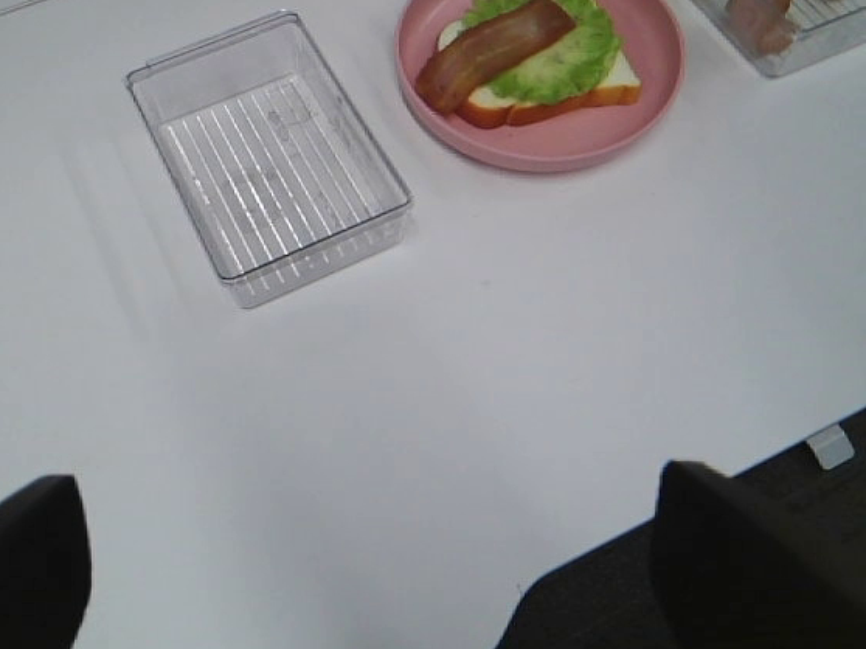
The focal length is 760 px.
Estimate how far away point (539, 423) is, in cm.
46.3
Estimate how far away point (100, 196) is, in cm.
54.5
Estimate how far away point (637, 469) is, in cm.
44.9
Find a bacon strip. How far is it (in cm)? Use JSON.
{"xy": [502, 42], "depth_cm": 55.0}
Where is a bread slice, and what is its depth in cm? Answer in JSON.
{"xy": [488, 112], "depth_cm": 54.6}
